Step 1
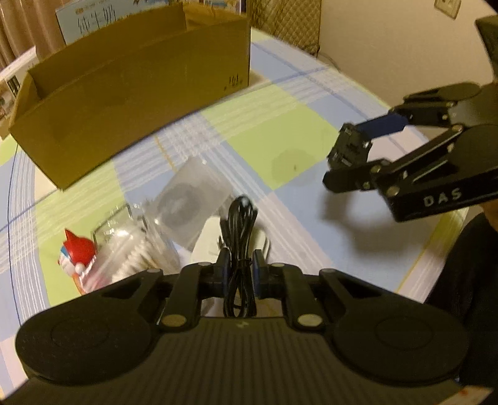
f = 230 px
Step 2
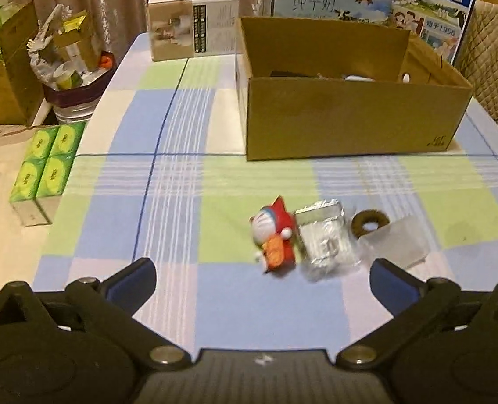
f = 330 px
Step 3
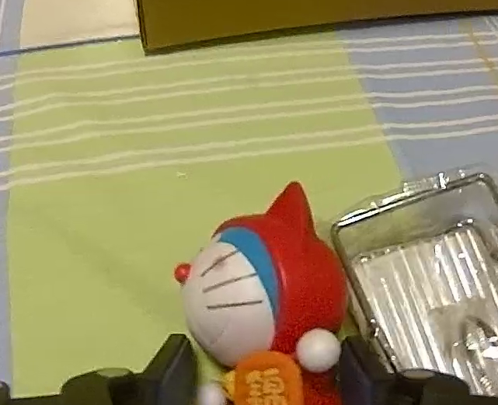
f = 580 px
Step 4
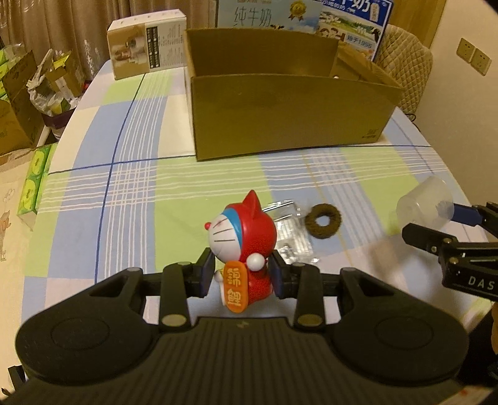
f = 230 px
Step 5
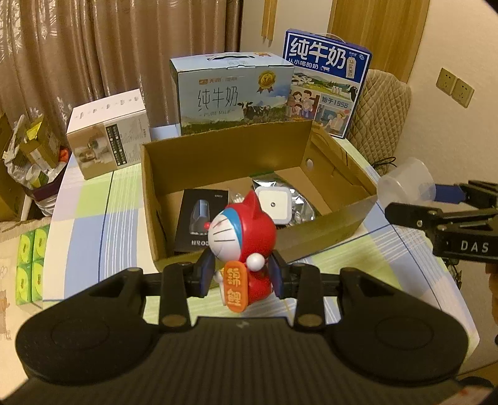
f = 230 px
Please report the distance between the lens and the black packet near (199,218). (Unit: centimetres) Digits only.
35.8

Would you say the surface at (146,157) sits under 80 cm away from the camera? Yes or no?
Yes

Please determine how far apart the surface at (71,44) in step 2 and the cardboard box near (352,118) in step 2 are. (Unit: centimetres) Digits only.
97.6

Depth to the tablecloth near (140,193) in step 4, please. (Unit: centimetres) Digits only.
27.6

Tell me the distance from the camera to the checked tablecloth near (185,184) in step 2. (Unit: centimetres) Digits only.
41.0

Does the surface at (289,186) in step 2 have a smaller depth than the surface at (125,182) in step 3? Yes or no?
No

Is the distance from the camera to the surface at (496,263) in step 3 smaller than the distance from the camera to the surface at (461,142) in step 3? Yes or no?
Yes

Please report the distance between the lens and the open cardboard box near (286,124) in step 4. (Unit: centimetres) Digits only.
29.6

